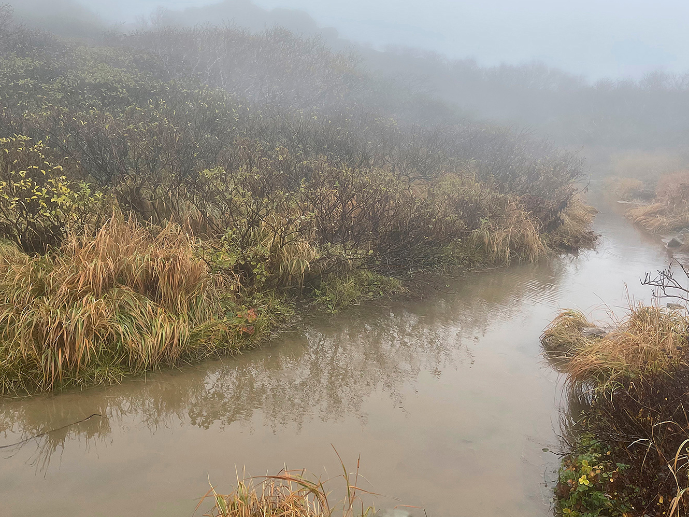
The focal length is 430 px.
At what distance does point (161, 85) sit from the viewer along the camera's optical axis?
47.3 feet

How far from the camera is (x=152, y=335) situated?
4336 millimetres

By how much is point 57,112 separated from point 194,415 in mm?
9126

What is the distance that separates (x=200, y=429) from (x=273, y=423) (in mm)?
609

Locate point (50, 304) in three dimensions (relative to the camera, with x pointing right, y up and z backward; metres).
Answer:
(-2.69, -0.42, -4.00)

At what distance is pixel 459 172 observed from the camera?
13926 millimetres

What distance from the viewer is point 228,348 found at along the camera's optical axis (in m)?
4.76

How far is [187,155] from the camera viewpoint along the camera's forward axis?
29.9ft

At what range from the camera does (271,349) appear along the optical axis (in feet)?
16.3

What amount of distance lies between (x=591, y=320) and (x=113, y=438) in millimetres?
6178

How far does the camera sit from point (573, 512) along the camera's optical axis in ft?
9.46

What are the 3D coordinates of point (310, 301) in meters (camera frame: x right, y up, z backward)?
(-0.49, -0.61, -6.16)

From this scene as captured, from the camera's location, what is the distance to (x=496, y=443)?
3.68 m

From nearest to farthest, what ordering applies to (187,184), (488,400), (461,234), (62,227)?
1. (488,400)
2. (62,227)
3. (187,184)
4. (461,234)

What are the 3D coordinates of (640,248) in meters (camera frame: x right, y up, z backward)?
(7.78, 0.26, -11.12)

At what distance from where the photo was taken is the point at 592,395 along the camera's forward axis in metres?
4.37

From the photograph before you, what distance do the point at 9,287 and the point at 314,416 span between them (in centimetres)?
316

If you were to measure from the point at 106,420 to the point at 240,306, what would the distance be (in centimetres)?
194

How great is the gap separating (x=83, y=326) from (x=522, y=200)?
1059 cm

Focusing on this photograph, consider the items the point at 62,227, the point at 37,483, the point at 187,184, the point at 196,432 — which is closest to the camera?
the point at 37,483

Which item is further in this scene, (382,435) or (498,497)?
(382,435)

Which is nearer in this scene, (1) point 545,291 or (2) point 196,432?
(2) point 196,432

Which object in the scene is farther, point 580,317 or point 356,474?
point 580,317
